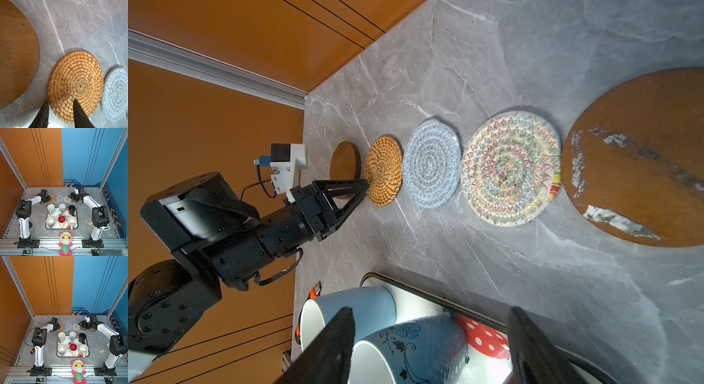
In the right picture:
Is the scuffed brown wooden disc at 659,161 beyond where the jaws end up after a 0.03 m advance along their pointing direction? Yes.
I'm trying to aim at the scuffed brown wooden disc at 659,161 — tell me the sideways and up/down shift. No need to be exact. 0.15 m right / 0.04 m up.
